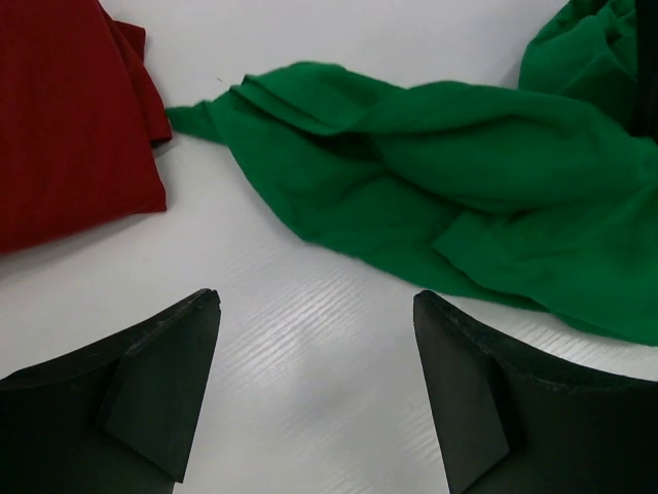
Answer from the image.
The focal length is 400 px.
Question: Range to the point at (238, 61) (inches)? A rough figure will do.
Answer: 13

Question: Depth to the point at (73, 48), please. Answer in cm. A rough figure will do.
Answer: 28

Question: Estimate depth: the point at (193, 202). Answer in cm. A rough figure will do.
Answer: 31

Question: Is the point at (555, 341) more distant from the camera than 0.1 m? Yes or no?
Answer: Yes

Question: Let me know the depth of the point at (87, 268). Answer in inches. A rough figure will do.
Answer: 12

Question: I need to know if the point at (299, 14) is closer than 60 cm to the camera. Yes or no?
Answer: Yes

